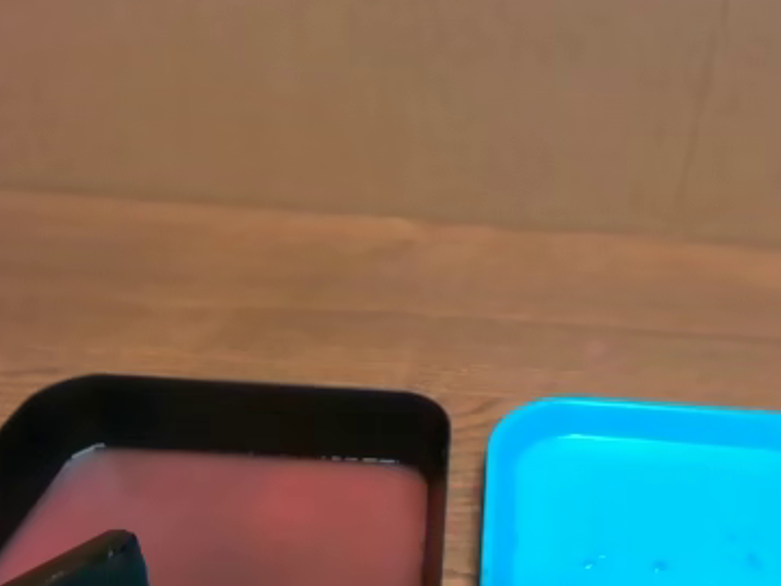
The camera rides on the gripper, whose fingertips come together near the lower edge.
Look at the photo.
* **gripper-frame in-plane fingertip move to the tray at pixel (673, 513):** right 0.09 m; down 0.16 m
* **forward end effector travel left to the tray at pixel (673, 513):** 0.19 m
